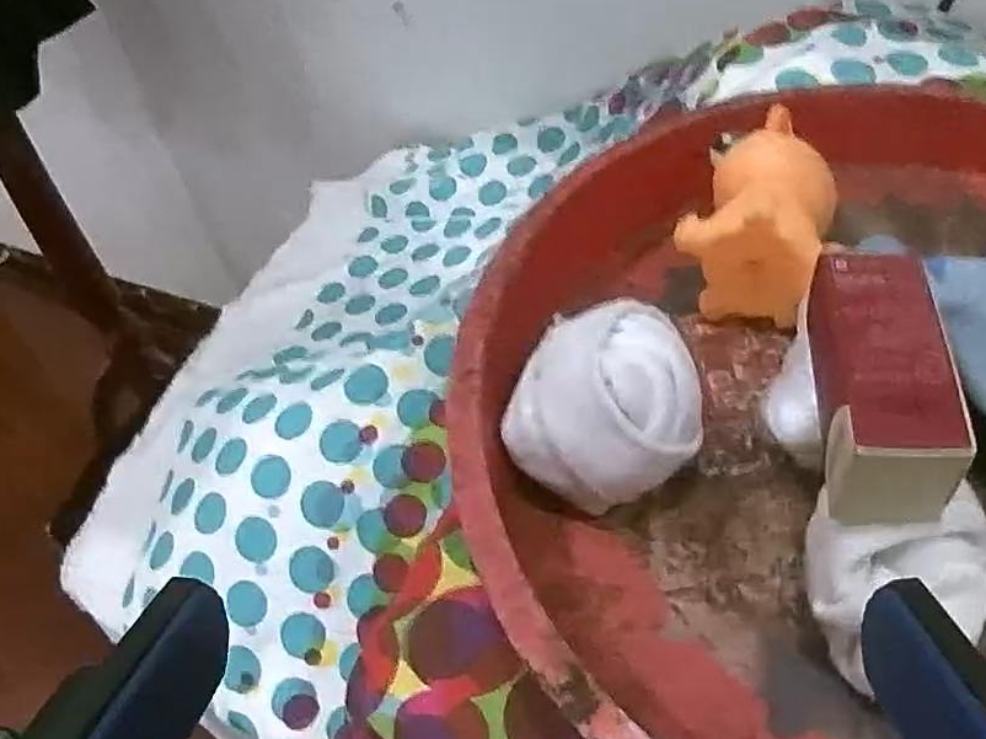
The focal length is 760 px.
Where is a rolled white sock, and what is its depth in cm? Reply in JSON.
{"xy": [610, 406], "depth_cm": 19.1}
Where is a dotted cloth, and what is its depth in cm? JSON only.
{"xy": [303, 418], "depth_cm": 39.9}
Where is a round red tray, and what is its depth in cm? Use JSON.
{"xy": [536, 640], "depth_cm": 15.2}
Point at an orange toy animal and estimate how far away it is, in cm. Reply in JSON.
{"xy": [764, 228], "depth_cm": 23.1}
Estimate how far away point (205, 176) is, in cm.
91.0
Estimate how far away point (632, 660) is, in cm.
18.3
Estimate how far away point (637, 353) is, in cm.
19.8
